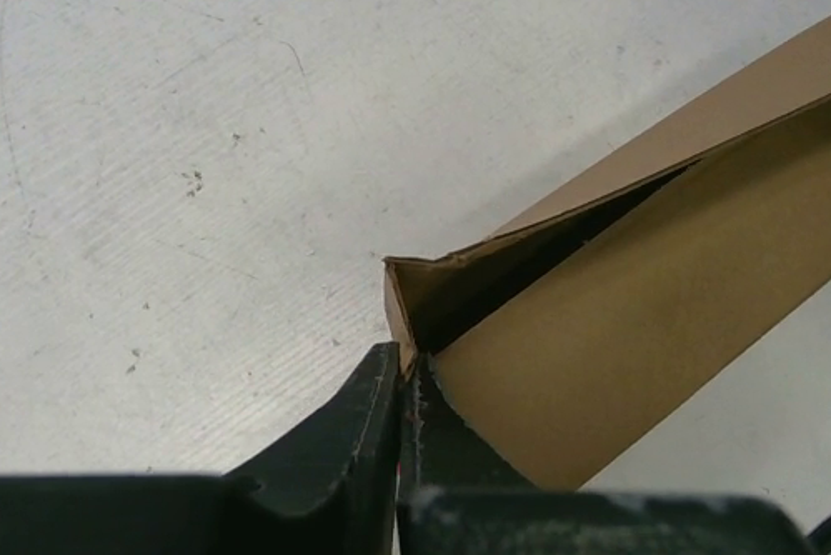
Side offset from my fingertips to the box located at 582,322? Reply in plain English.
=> 0.047 meters to the right or so.
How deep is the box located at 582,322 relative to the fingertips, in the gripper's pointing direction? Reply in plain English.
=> 0.024 meters from the fingertips.
